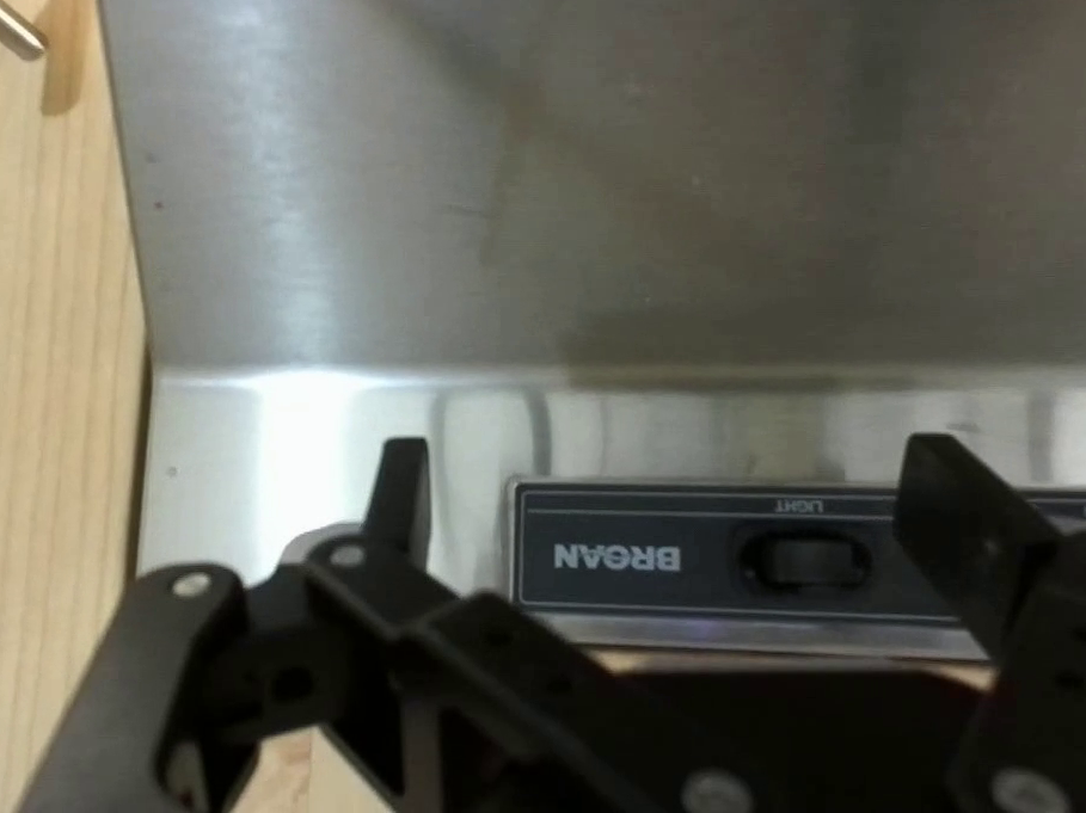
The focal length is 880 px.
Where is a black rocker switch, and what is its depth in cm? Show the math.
Pixel: (811, 558)
Edges: (742, 560), (870, 560)
Size in pixels = 870 - 742 = 128 px
Actual size ≈ 2.8 cm
Depth = focal length · actual size / size in pixels = 880 · 2.8 / 128 = 19.2 cm
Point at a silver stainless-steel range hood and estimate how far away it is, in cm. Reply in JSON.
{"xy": [603, 214], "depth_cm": 16.8}
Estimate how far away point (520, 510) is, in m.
0.211
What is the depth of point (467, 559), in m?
0.211
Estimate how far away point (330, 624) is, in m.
0.109
